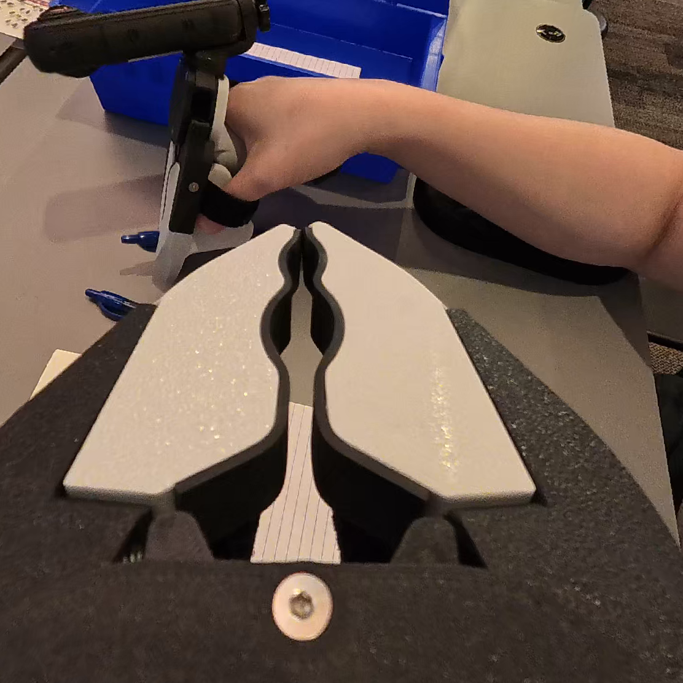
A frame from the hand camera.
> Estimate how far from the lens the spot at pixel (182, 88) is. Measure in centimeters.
25.8 cm
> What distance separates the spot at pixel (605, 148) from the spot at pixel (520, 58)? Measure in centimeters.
27.8 cm
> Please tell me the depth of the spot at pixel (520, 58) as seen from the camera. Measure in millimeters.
528 mm
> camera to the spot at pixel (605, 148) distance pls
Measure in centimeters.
32.7 cm
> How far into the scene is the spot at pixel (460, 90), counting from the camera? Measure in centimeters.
48.9 cm
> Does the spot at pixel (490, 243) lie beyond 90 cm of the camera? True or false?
false
